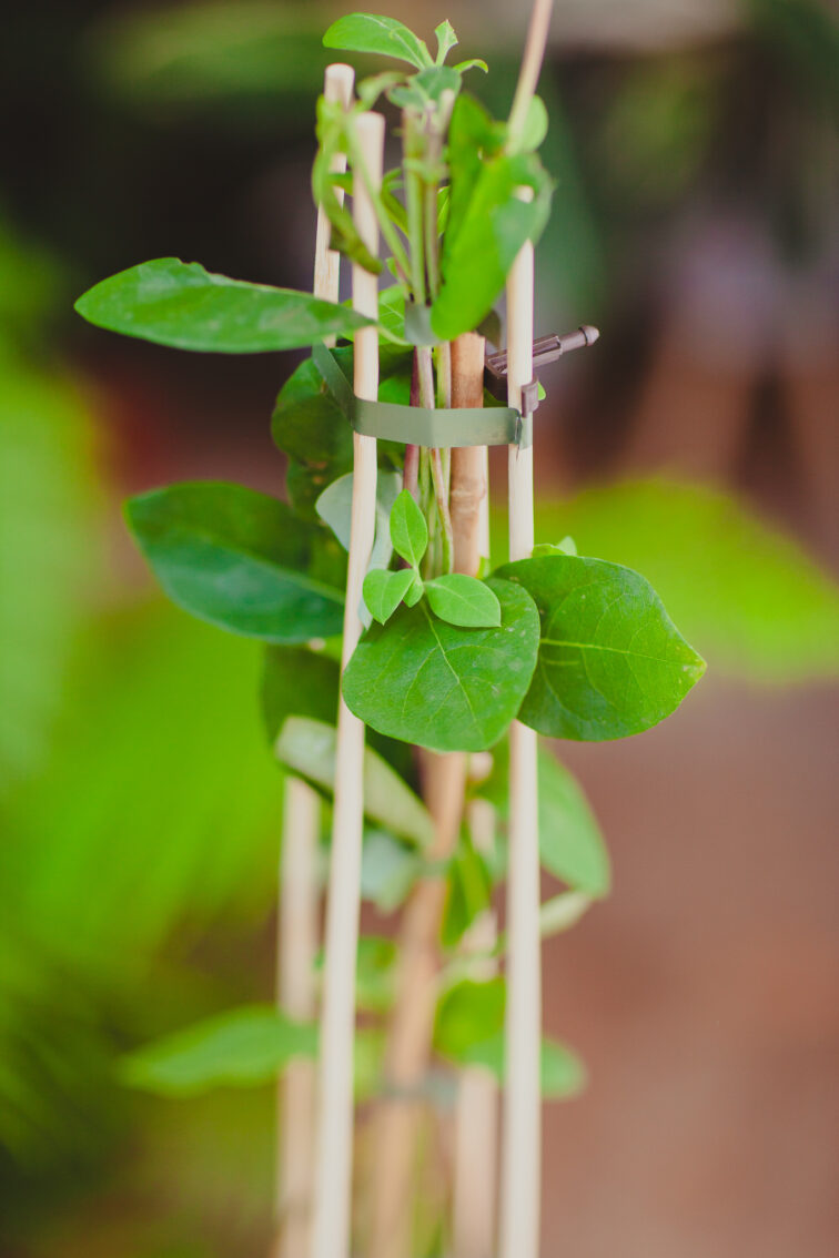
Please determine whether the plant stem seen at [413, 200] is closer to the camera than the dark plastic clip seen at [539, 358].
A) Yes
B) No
A) Yes
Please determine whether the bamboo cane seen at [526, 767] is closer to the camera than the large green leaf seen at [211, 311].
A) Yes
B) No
B) No
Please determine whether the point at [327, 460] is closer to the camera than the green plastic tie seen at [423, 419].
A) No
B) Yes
A) No
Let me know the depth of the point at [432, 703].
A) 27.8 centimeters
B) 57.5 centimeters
A) 27.8 centimeters
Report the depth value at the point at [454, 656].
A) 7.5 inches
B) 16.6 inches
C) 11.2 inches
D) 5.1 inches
C) 11.2 inches
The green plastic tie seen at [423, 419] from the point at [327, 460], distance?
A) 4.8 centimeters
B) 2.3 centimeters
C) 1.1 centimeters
A) 4.8 centimeters
